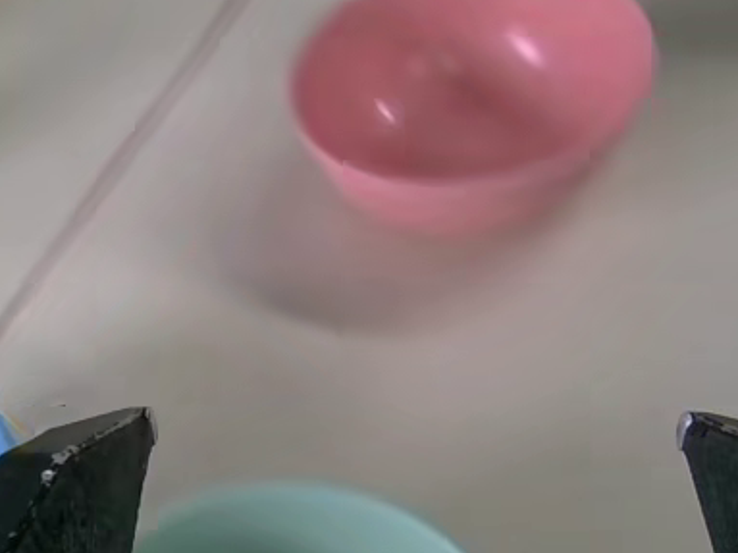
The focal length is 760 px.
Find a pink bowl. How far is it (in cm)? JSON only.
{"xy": [461, 91], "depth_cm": 30.7}
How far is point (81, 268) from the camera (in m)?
0.302
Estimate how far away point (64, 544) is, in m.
0.072
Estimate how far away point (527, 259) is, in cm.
26.7
